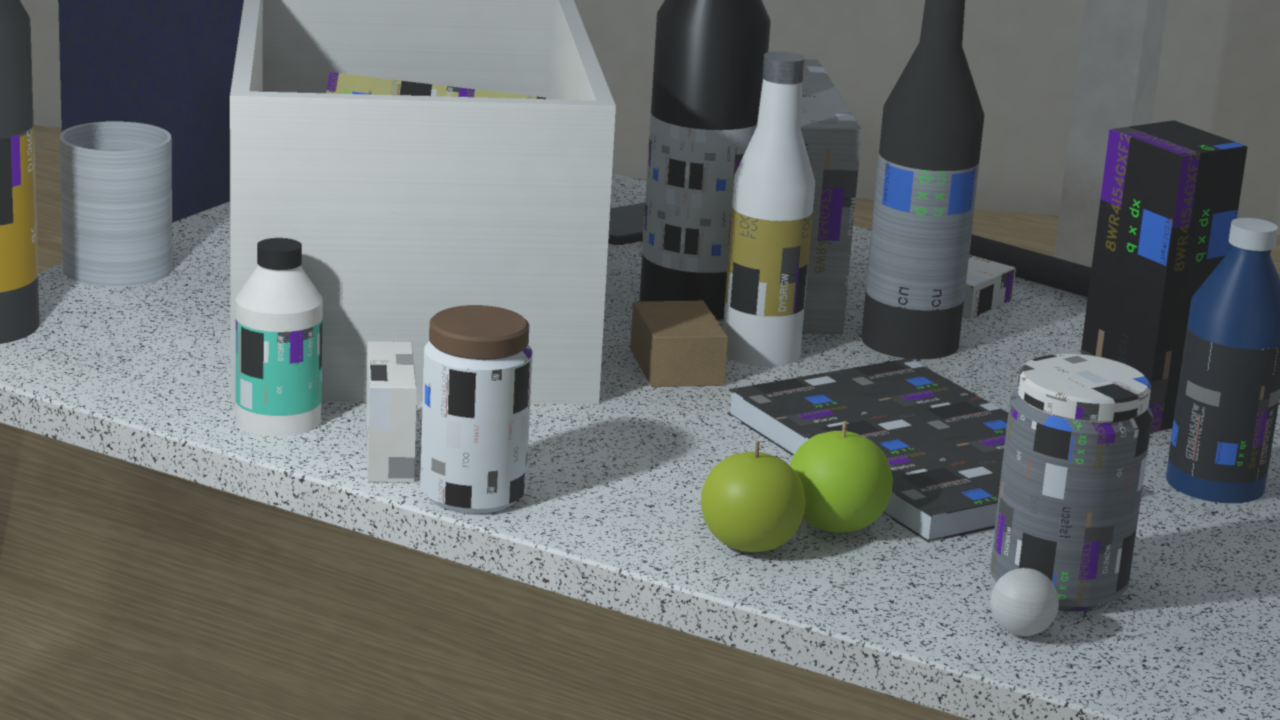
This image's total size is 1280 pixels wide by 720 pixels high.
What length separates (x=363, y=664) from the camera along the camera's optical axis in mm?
2900

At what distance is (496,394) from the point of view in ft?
5.105

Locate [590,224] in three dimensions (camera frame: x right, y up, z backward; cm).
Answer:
(-3.4, 9.4, -172.6)

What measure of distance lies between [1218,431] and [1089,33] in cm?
201.5

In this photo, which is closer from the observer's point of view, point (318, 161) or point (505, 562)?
point (505, 562)

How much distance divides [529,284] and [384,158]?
13.6cm

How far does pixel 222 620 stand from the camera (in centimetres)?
298.2

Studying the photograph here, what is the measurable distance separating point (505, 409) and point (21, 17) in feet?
1.603

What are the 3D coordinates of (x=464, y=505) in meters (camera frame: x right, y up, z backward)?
(-0.112, -0.093, -1.580)

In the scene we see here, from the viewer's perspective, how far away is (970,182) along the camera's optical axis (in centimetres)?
186.3

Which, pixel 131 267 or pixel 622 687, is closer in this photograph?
pixel 131 267

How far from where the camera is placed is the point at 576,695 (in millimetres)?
2859

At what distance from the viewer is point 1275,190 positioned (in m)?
4.671

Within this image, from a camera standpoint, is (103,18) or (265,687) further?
(103,18)

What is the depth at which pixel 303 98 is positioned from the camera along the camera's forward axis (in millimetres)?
1671

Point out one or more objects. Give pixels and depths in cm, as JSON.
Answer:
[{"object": "book", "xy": [913, 432], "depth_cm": 170.9}, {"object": "bottle", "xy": [1230, 374], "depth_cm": 164.2}]

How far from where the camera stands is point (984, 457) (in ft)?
5.496

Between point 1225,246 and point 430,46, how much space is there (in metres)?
0.675
